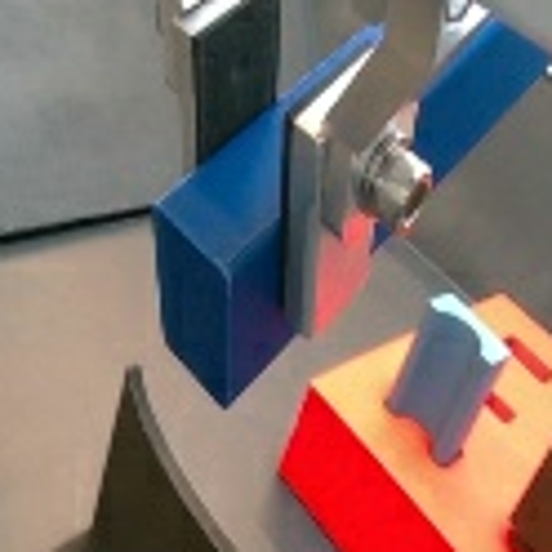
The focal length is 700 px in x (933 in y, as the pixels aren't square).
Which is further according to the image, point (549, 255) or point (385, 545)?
point (549, 255)

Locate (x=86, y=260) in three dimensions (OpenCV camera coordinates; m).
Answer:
(-0.122, -0.007, 0.444)

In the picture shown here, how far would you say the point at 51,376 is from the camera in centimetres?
36.1

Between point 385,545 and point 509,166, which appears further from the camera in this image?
point 509,166

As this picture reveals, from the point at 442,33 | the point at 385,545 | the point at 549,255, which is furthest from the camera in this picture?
the point at 549,255

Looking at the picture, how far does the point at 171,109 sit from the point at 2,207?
16.1 cm

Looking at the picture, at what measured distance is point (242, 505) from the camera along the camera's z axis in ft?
1.154

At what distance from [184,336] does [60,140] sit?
0.335 metres

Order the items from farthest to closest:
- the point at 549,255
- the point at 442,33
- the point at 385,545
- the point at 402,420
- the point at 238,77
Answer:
the point at 549,255
the point at 402,420
the point at 385,545
the point at 238,77
the point at 442,33

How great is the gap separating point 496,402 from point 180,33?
330 mm

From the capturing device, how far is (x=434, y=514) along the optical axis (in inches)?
12.68

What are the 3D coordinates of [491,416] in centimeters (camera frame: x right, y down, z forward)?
(12.4, 6.1, 40.1)

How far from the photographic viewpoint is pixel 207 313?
0.146 m

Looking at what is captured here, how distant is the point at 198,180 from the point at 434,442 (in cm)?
23.6

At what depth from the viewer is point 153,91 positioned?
529mm

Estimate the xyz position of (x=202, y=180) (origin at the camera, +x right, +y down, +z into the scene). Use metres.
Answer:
(-0.016, -0.015, 0.151)

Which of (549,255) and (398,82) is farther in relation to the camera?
(549,255)

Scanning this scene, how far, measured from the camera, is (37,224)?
43.4 cm

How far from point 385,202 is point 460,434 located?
0.244m

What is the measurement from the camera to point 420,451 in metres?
0.350

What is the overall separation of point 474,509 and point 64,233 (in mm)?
283

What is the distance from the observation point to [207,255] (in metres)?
0.139

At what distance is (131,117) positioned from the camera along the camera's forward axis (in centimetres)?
50.7
